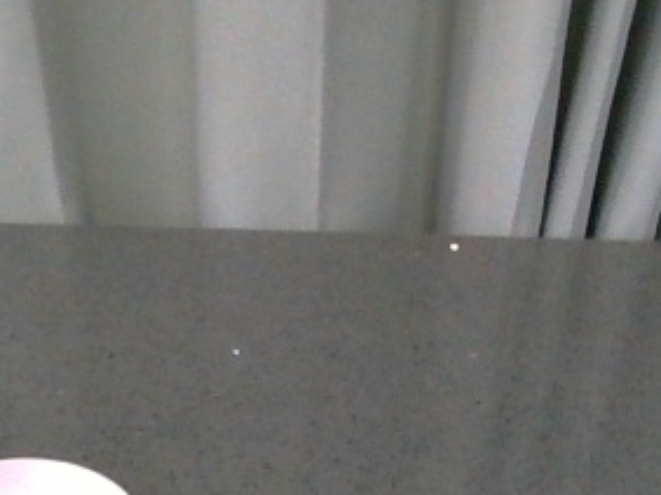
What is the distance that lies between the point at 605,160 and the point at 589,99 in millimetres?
63

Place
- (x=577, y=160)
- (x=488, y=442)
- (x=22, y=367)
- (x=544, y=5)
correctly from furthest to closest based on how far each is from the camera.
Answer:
1. (x=577, y=160)
2. (x=544, y=5)
3. (x=22, y=367)
4. (x=488, y=442)

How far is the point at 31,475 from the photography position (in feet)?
1.332

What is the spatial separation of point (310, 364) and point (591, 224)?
0.289m

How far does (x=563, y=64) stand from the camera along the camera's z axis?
69.4 cm

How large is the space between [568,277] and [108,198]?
365mm

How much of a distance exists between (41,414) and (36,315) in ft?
0.388

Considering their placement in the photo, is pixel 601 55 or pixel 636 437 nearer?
pixel 636 437

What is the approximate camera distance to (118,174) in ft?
2.471

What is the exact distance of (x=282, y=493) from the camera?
46.3 centimetres

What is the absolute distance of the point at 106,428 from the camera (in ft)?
1.664

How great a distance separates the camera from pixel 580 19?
67.8 centimetres

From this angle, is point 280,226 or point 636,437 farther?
point 280,226

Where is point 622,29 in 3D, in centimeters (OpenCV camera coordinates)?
(19.0, -14.2, 66.0)

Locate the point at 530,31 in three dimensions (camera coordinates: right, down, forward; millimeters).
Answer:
(131, -141, 658)

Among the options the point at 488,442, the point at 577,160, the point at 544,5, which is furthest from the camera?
the point at 577,160

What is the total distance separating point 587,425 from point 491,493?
0.293ft

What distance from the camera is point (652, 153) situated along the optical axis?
0.707 metres

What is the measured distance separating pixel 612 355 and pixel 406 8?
278 mm

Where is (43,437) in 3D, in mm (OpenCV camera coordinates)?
(-158, 104, 495)

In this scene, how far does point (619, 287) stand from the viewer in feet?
2.293

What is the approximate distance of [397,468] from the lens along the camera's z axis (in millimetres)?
489

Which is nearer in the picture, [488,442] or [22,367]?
[488,442]
